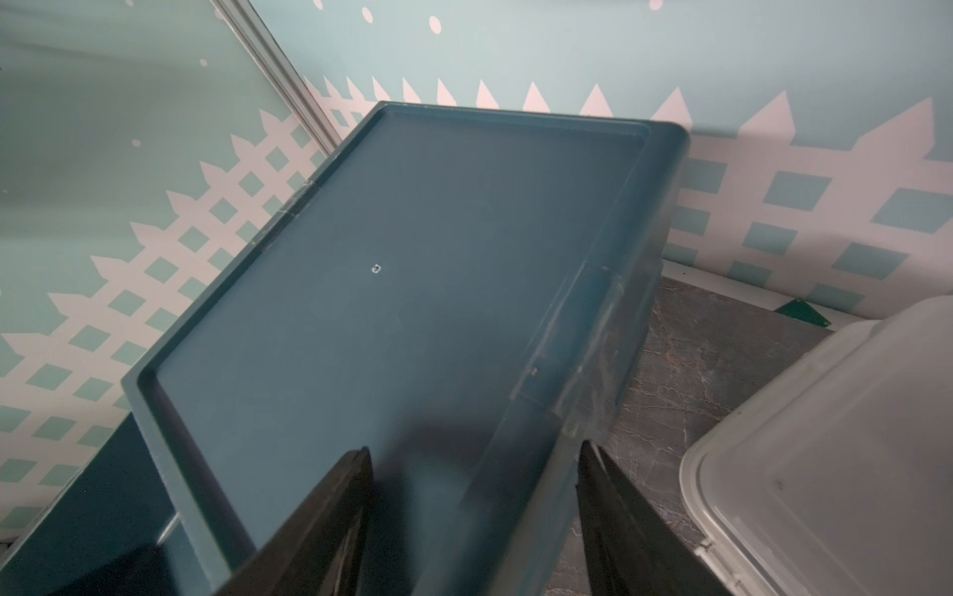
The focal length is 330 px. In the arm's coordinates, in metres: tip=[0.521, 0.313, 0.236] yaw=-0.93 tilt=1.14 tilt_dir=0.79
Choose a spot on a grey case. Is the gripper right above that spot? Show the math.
Grey case: pixel (824, 464)
Going straight down, the gripper lands at: (471, 478)
Offset right in the picture: about 0.125 m
Offset up in the picture: about 0.013 m
Picture right, in the arm's axes = (cos(yaw), sin(yaw)) = (cos(-0.93), sin(-0.93)) = (0.598, -0.802)
Picture up, in the arm's axes = (-sin(yaw), cos(yaw)) = (0.802, 0.598)
Move = offset right * picture right + offset up * picture up = 0.125 * (0.598, -0.802) + 0.013 * (0.802, 0.598) = (0.085, -0.092) m
New position = tip + move = (0.521, 0.313) + (0.085, -0.092) = (0.606, 0.221) m
Distance to move = sqrt(0.085^2 + (-0.092)^2) = 0.125 m
Lined up (within 0.02 m)? 0.125 >= 0.02, so no
